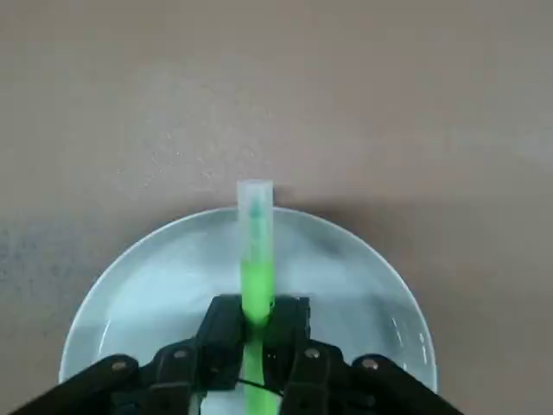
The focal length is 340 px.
Q1. If I drew a straight line from the bright green marker at x=257, y=277 to the spot at pixel x=248, y=86, how long would it be (cm)?
A1. That's roughly 10.2 cm.

Q2. Which of the bright green marker at x=257, y=277 and the spot at pixel x=28, y=218 is at the front, depth-wise?
A2. The bright green marker at x=257, y=277 sits closer.

Q3. How far does the camera sit from the pale bluish-grey plate at x=155, y=285 (cm)?
A3. 17.2 cm.

Q4. I'd like the distance from the camera to the spot at pixel x=248, y=86. I need it in cm.
A4. It's 17.5 cm away.

Q5. Say how far the spot at pixel x=263, y=178 is from the pale bluish-grey plate at x=155, y=285. I need it in cm.
A5. About 7.8 cm.

Q6. How far are the spot at pixel x=194, y=223 and the spot at pixel x=28, y=218 from each other (cm)?
A6. The distance is about 9.0 cm.

